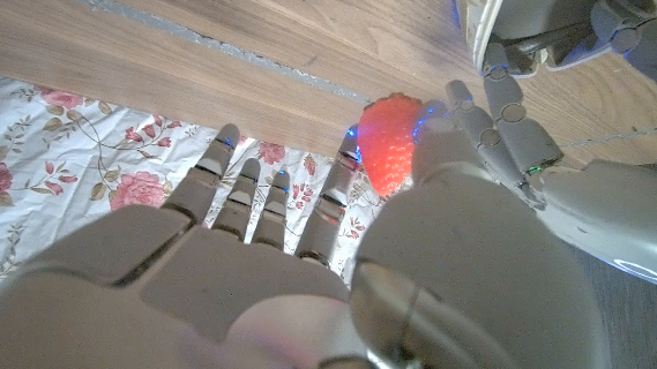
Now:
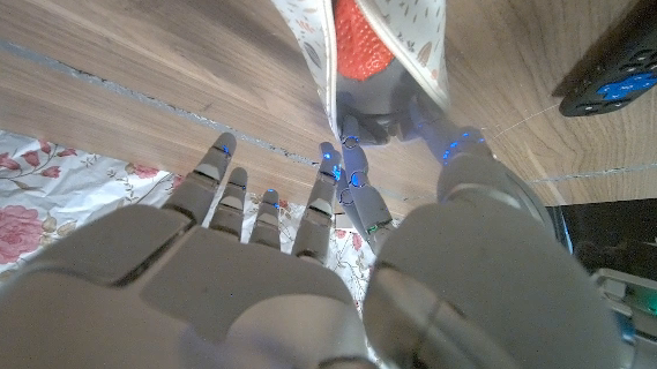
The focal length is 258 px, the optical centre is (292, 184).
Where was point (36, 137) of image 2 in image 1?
[151, 112]
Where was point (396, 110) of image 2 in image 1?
[552, 27]
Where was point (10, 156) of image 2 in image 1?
[135, 130]
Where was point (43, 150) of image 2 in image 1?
[156, 123]
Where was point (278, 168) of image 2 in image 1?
hidden
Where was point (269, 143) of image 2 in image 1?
[366, 96]
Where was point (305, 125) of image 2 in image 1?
[415, 68]
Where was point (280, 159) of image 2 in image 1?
hidden
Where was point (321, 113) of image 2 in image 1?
[442, 49]
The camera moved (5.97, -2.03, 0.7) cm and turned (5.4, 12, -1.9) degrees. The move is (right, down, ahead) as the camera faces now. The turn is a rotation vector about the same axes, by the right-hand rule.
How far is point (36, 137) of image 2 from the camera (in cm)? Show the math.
Same point in image 1: (151, 112)
Lens distortion: small
With the camera's turn undone = (151, 112) rotated by (-5.4, -12, 1.9) degrees = (78, 123)
Disparity in x = 78 - 36 = 42 px
Pixels from centre = 78 - 292 = -214 px
Depth = (focal length * move right - pixels from centre * move ahead) / disparity = (258 * 5.97 - (-214) * 0.7) / 42 = (1540.26 - (-149.8)) / 42 = 1690.06 / 42 = 40.2 cm
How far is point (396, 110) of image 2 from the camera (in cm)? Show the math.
Same point in image 1: (552, 27)
Lens distortion: small, but non-square pixels can throw off triangulation
Depth by eye ≈ 23.5 cm
